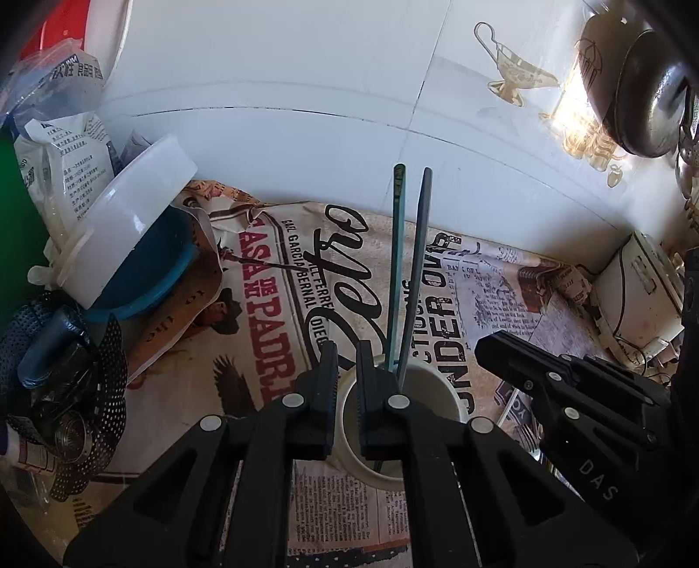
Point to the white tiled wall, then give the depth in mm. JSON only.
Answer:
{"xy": [306, 109], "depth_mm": 234}

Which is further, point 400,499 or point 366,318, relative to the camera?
point 366,318

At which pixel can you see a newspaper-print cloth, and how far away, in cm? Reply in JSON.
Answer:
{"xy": [271, 306], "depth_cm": 28.0}

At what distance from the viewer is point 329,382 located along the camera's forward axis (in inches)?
3.48

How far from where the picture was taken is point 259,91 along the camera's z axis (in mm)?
211

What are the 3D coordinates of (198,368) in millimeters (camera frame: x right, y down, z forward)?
(-145, 83, 217)

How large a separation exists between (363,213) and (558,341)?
37.4 centimetres

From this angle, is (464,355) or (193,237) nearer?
(193,237)

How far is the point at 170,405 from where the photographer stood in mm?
187

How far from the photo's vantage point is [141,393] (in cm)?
18.2

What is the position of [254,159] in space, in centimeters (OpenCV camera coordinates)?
(-11.0, -14.0, 27.3)

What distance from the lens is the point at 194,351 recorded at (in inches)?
8.93

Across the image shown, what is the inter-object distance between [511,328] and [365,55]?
15.09 inches

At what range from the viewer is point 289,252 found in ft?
1.092

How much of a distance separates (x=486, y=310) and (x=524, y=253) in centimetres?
13.1

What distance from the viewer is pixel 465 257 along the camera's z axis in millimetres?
386

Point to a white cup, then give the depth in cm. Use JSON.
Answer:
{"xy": [441, 389], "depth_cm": 16.4}

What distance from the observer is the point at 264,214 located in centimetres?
29.2

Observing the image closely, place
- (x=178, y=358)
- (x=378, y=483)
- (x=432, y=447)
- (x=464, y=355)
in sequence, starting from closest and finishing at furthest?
(x=432, y=447), (x=378, y=483), (x=178, y=358), (x=464, y=355)

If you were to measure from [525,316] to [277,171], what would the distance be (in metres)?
0.409
